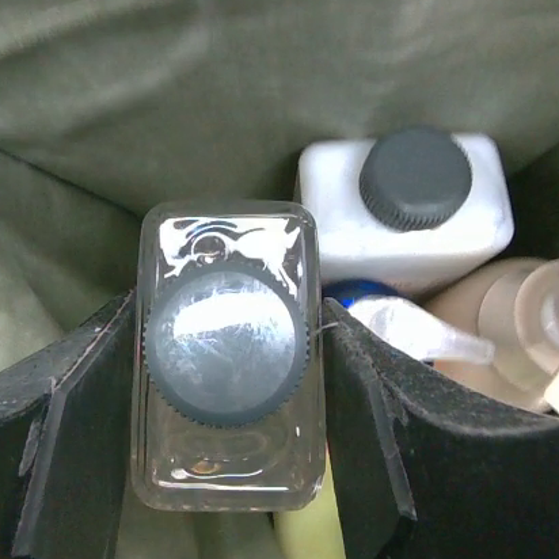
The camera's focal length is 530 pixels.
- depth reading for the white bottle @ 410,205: 17.3 cm
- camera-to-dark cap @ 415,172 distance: 17.5 cm
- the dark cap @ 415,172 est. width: 3.6 cm
